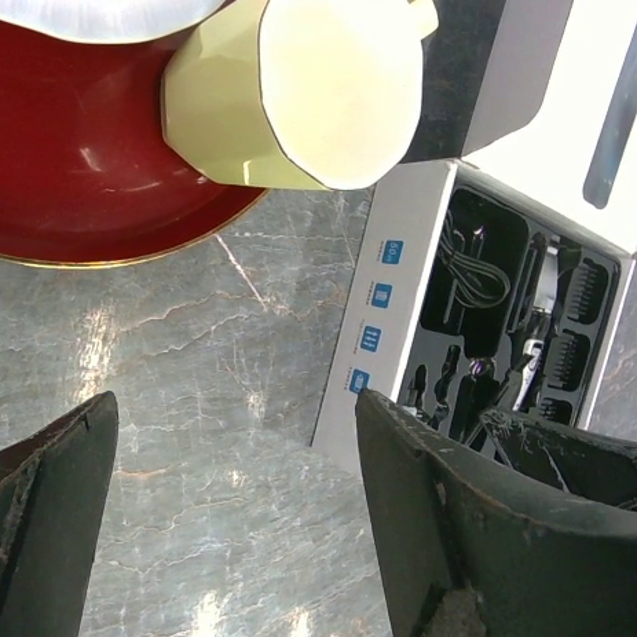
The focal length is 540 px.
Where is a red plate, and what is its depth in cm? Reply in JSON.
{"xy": [8, 141], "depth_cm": 24.4}
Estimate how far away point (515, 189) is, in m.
0.35
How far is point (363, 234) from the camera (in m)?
0.38
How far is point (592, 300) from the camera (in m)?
0.46
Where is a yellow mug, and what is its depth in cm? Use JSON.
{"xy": [286, 92], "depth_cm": 18.7}
